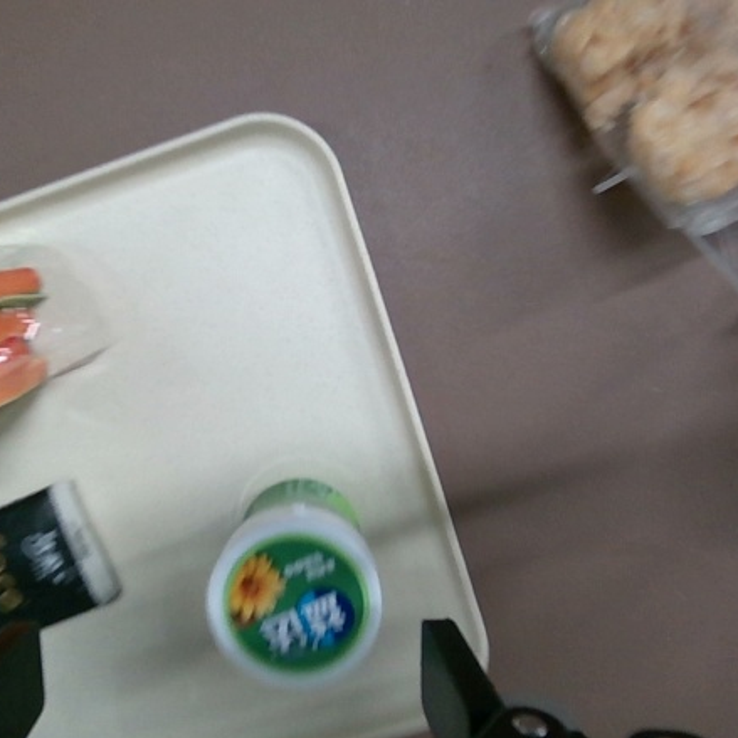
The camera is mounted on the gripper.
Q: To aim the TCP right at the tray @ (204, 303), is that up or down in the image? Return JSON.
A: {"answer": "up"}
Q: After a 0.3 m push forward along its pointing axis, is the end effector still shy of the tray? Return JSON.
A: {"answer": false}
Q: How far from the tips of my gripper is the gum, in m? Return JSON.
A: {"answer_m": 0.043}
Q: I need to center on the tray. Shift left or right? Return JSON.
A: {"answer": "left"}
